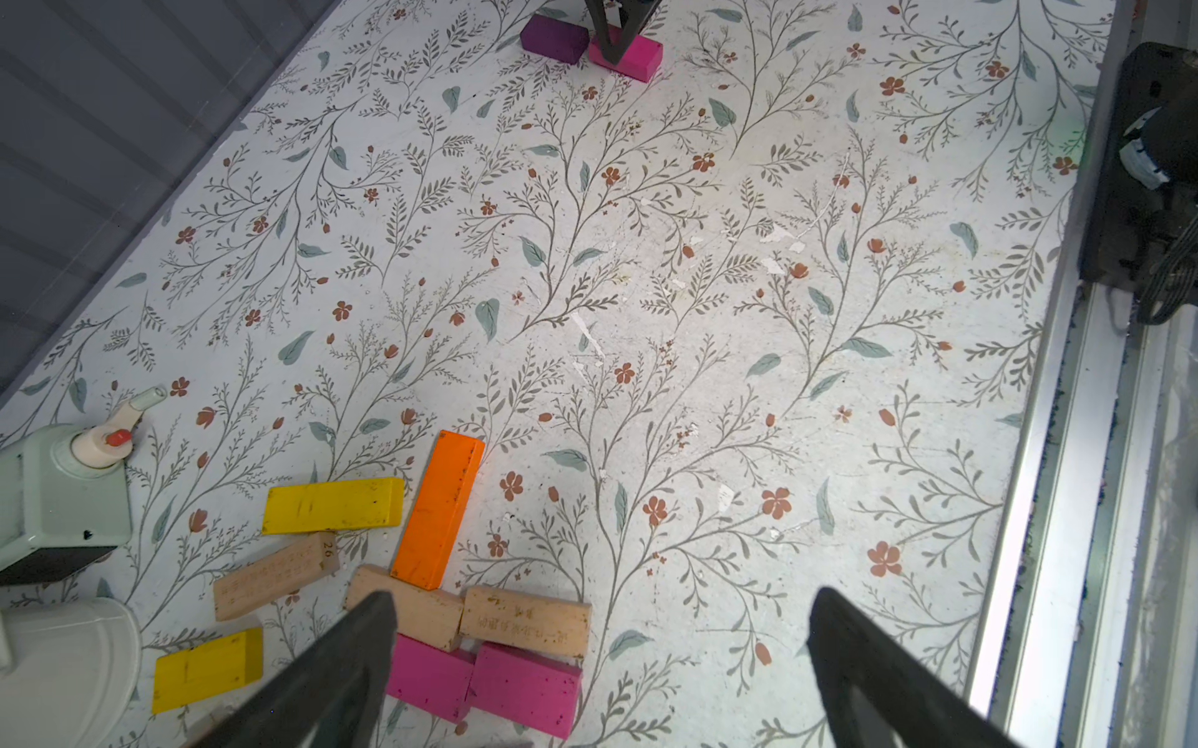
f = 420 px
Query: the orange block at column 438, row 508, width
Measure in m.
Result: 0.033 m
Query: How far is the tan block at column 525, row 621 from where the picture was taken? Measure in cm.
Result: 24.2 cm
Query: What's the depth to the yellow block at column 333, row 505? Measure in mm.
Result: 275 mm
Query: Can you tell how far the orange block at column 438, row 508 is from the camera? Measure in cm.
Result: 26.8 cm
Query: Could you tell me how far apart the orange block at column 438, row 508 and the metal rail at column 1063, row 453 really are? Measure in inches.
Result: 14.8 in
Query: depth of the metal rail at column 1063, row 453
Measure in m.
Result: 0.245 m
